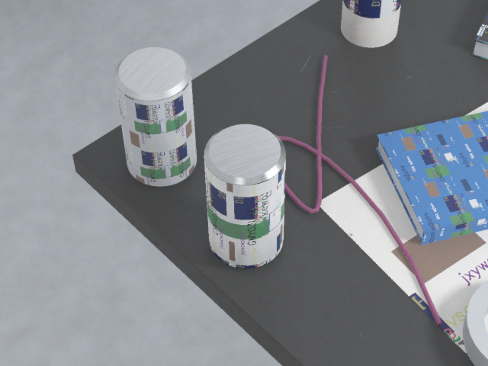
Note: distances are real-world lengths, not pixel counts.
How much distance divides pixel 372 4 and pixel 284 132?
0.161m

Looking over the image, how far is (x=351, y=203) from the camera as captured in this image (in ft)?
3.192

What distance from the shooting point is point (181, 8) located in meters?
2.471

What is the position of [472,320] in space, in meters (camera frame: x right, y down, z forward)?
(0.186, 0.112, 0.862)

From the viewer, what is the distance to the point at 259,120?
1.042m

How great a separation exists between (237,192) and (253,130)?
58mm

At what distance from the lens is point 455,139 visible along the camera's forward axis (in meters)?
0.997

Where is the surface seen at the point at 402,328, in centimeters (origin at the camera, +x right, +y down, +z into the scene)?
(13.2, 12.1, 88.7)

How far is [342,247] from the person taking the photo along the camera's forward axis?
942 mm

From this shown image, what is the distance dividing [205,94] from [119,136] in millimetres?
100

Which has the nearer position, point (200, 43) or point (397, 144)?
point (397, 144)

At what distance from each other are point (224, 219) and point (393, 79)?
0.964 feet

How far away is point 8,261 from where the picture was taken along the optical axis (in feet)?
6.589

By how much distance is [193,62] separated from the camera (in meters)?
2.353

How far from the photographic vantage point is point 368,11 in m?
1.071

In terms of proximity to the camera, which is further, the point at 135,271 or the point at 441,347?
the point at 135,271

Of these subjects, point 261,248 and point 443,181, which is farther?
point 443,181

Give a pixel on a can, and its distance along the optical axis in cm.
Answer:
[245, 195], 84.6 cm
